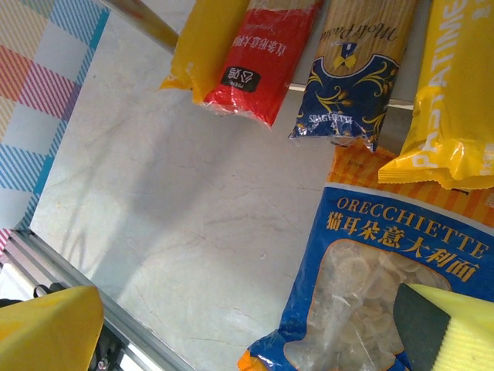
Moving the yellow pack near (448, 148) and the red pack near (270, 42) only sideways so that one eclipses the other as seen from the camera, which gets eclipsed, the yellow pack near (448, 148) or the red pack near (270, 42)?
the red pack
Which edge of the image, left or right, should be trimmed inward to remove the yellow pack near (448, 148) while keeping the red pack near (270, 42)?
right
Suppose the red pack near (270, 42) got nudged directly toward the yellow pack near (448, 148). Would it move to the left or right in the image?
right
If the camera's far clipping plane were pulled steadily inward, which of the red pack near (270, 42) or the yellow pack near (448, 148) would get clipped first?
the red pack
